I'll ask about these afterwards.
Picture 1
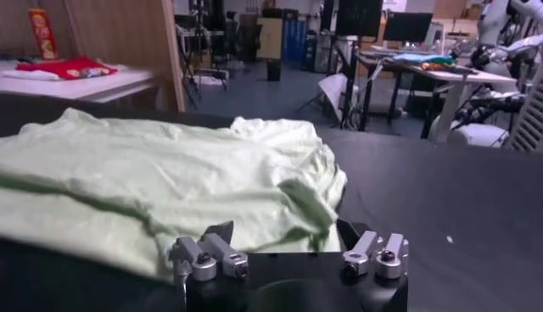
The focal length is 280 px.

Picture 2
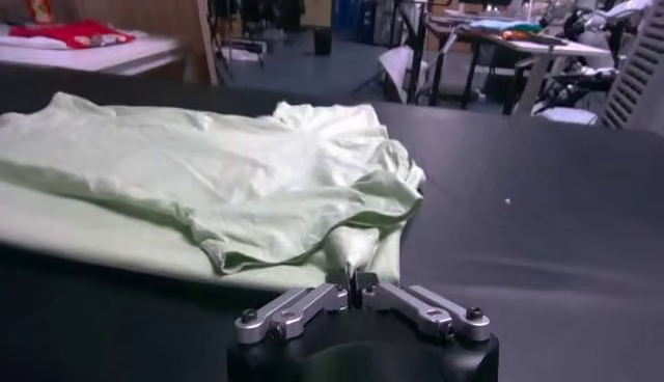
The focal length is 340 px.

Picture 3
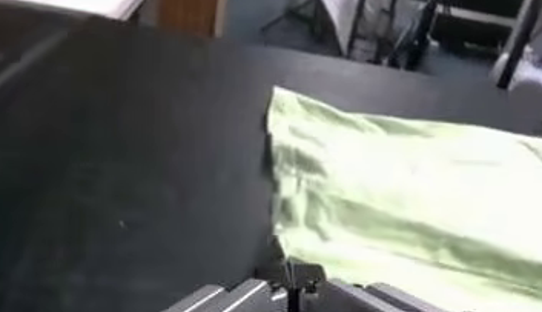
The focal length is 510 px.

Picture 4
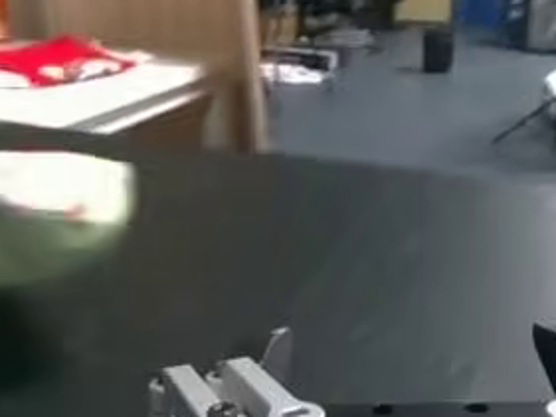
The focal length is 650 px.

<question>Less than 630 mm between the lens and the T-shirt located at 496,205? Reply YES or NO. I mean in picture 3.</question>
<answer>YES</answer>
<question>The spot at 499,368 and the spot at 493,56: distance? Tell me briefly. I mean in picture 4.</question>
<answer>Somewhere around 5985 mm.</answer>
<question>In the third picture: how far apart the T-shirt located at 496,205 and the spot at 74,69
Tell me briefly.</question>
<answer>roughly 376 mm</answer>
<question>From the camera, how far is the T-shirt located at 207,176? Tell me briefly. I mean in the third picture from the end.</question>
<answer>It's roughly 336 mm from the lens.</answer>
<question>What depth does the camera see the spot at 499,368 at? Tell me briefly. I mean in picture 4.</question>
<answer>It's about 356 mm away.</answer>
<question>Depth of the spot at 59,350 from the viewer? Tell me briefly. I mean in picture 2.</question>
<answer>Its depth is about 210 mm.</answer>
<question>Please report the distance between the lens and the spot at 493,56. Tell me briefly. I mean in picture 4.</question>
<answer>Roughly 5827 mm.</answer>
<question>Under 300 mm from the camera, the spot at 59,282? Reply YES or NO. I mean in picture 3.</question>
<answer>YES</answer>
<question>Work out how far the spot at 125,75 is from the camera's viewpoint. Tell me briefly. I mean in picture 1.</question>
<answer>About 1021 mm from the camera.</answer>
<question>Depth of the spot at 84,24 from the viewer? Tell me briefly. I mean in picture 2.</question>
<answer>Approximately 1076 mm.</answer>
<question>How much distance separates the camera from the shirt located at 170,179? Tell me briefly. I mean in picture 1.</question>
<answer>349 mm.</answer>
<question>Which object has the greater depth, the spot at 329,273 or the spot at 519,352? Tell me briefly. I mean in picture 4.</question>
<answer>The spot at 329,273 lies farther out.</answer>
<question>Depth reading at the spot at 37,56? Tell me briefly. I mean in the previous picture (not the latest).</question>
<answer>474 mm from the camera.</answer>
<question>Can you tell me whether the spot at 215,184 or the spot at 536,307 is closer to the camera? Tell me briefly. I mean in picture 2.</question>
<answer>The spot at 536,307.</answer>
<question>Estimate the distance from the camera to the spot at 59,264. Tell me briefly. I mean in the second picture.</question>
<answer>That's 269 mm.</answer>
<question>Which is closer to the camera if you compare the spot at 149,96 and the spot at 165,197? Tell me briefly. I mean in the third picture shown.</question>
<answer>The spot at 165,197, I think.</answer>
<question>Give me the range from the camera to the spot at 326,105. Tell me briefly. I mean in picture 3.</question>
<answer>Around 458 mm.</answer>
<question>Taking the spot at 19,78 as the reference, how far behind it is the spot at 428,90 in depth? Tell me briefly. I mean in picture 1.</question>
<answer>Looks like 2574 mm.</answer>
